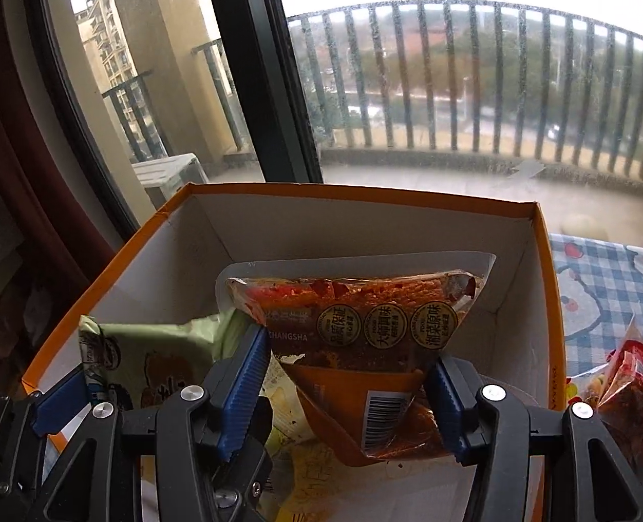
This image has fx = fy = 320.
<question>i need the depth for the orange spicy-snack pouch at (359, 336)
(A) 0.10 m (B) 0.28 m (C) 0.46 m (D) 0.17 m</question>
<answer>(A)</answer>
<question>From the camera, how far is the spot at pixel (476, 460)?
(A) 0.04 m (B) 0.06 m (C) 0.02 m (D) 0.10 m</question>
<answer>(B)</answer>
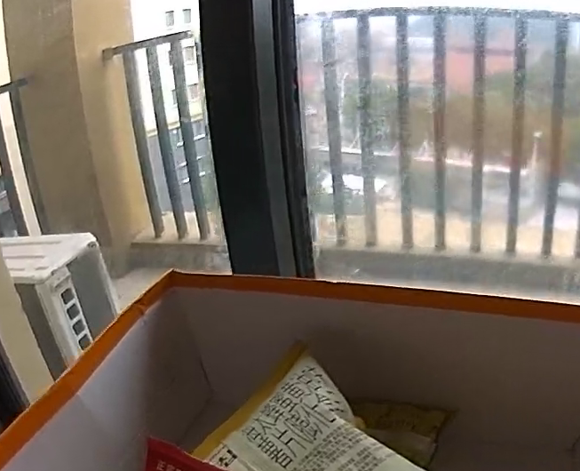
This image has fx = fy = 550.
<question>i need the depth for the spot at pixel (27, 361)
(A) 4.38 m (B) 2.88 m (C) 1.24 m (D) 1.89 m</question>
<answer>(C)</answer>
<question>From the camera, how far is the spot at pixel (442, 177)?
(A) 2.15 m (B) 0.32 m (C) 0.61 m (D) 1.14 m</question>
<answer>(C)</answer>
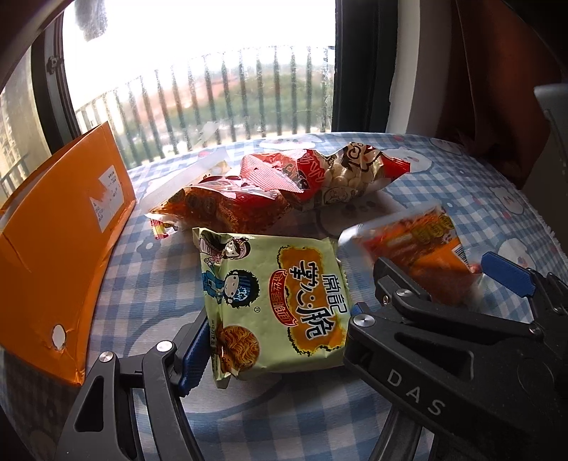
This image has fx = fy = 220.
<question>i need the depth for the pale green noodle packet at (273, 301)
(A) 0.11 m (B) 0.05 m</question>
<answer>(A)</answer>
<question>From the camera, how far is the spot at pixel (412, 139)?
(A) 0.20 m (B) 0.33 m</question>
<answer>(B)</answer>
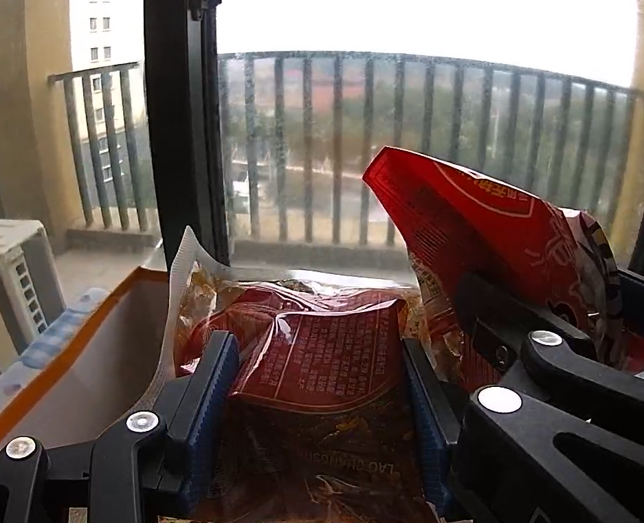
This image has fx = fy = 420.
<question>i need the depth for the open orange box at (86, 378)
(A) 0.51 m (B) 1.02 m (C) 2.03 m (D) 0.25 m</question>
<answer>(D)</answer>
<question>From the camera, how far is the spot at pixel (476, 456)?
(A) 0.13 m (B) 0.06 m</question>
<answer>(B)</answer>
